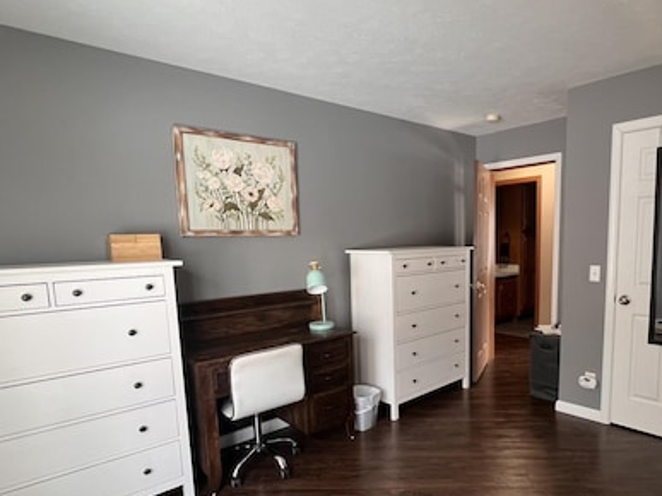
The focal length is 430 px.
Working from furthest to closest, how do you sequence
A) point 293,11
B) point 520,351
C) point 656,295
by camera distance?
1. point 520,351
2. point 656,295
3. point 293,11

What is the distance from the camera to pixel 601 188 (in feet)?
9.63

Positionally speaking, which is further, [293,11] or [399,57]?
[399,57]

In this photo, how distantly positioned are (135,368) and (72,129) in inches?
52.2

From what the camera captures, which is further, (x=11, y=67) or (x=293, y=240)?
(x=293, y=240)

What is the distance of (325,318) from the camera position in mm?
3501

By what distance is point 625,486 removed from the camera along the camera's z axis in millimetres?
2110

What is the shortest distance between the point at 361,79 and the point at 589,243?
79.2 inches

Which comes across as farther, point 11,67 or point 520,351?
point 520,351

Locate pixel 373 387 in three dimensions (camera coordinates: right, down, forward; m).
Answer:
(0.36, 1.13, 3.38)

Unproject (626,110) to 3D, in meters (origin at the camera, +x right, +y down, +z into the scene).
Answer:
(2.02, -0.93, 2.79)

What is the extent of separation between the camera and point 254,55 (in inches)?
108

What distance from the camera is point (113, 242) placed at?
252 centimetres

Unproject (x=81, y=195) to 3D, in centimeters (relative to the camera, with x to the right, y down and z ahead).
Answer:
(-131, -25, 264)

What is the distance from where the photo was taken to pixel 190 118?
9.80ft

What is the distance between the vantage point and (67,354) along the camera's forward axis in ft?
7.03

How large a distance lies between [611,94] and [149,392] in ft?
11.3

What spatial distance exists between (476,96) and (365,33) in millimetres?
1324

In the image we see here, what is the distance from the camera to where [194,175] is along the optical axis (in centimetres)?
298

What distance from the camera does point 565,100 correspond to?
336cm

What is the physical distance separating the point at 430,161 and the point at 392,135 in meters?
0.53

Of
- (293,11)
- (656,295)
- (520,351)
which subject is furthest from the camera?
(520,351)

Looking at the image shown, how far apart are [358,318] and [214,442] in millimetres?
1483
